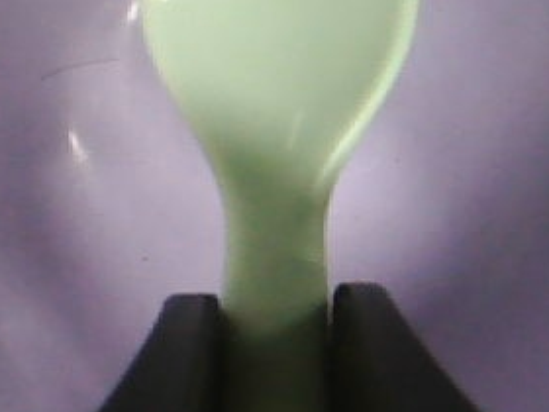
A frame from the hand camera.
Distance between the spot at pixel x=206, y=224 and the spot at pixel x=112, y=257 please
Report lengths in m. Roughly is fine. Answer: 0.02m.
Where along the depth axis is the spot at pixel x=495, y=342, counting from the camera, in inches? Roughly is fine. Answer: 7in.
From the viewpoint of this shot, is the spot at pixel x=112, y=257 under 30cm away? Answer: Yes.
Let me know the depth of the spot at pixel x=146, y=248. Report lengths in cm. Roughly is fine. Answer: 19cm.
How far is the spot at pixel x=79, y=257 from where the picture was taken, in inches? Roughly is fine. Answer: 7in.
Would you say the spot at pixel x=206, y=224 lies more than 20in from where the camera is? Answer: No.
